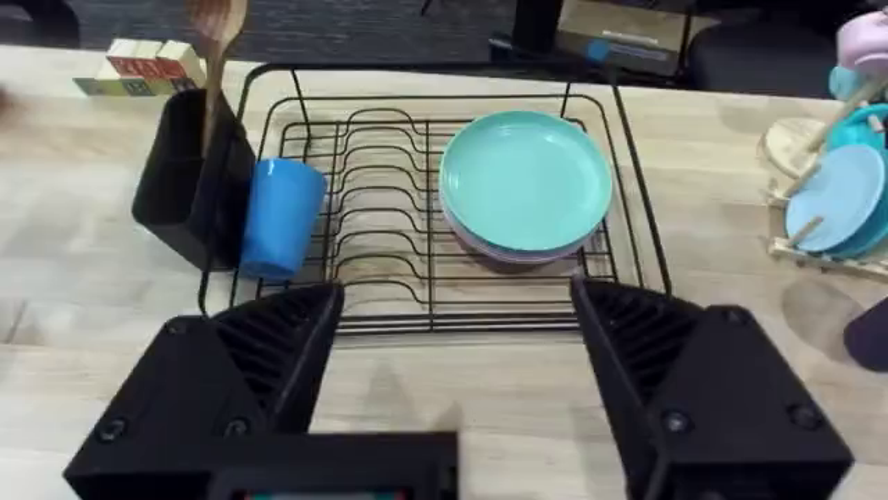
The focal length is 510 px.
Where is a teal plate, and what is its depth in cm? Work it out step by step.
Pixel: (525, 185)
Edge pixels: (440, 181), (611, 181)
Span in pixels = 611 - 440 = 171 px
Real span ~ 17.4 cm
Distance = focal length * real span / span in pixels = 510 * 17.4 / 171 = 51.9 cm
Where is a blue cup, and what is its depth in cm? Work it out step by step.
Pixel: (287, 188)
Edge pixels: (275, 280), (292, 160)
Span in pixels = sqrt((292 - 275)**2 + (280 - 160)**2) = 121 px
Real span ~ 11.6 cm
Distance = focal length * real span / span in pixels = 510 * 11.6 / 121 = 48.9 cm
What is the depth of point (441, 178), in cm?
51.3
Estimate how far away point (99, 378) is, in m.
0.481
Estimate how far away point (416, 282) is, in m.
0.532
